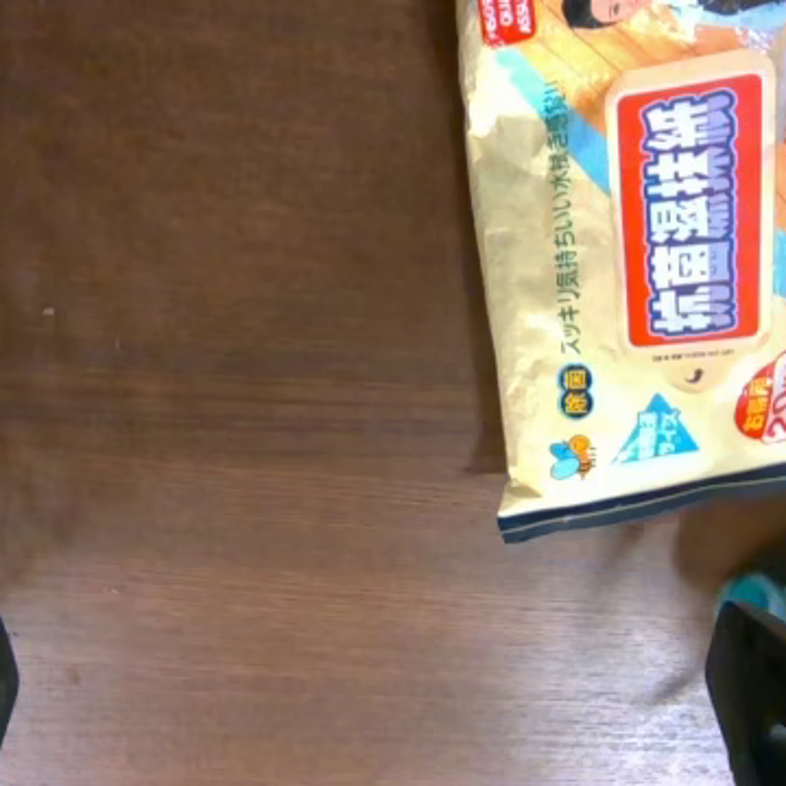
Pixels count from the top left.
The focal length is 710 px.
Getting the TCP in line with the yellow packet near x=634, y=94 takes 8.7 cm right and 5.9 cm up.
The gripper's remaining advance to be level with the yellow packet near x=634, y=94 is 17.7 cm.
